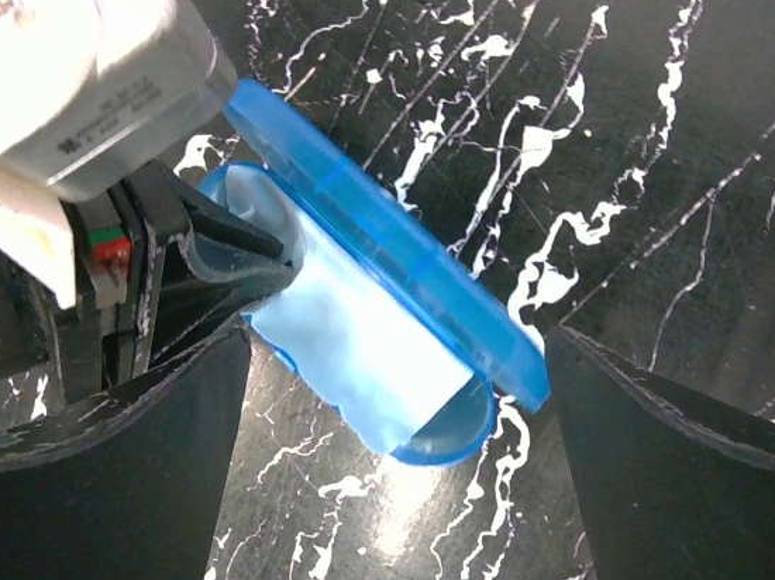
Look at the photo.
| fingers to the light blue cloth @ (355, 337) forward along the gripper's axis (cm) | 6 |
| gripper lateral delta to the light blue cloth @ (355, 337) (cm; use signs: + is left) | 2 |
